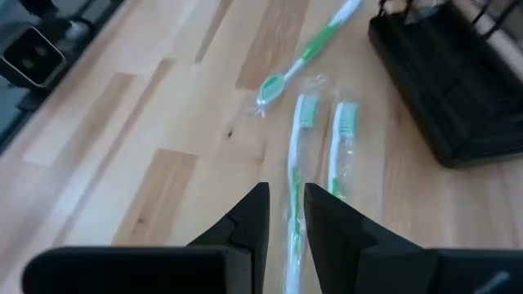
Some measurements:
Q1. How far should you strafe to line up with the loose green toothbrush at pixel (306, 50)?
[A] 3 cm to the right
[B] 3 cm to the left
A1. [A] 3 cm to the right

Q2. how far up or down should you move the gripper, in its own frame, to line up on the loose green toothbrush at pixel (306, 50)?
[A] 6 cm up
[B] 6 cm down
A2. [A] 6 cm up

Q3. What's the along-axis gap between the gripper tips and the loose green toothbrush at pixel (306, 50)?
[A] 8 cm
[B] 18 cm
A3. [B] 18 cm

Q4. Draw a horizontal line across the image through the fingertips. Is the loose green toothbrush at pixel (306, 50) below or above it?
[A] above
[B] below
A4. [A] above

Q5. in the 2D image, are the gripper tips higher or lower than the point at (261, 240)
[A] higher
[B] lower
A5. [A] higher

